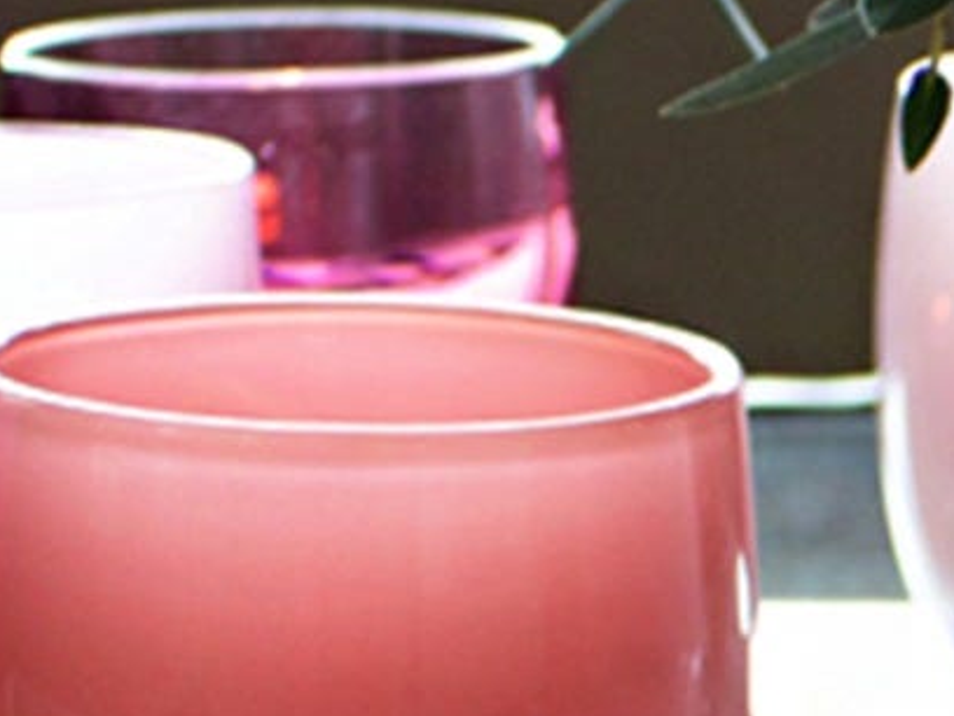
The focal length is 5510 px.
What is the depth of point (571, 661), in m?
0.54
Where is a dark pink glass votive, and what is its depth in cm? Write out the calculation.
Pixel: (347, 134)
Edge pixels: (15, 33), (571, 202)
Apparent span = sqrt((571 - 15)**2 + (202 - 33)**2) = 581 px
Physical span ~ 8.4 cm
Depth = focal length * physical span / apparent span = 5510 * 8.4 / 581 = 79.7 cm
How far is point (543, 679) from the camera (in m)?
0.54
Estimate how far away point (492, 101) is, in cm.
80.5
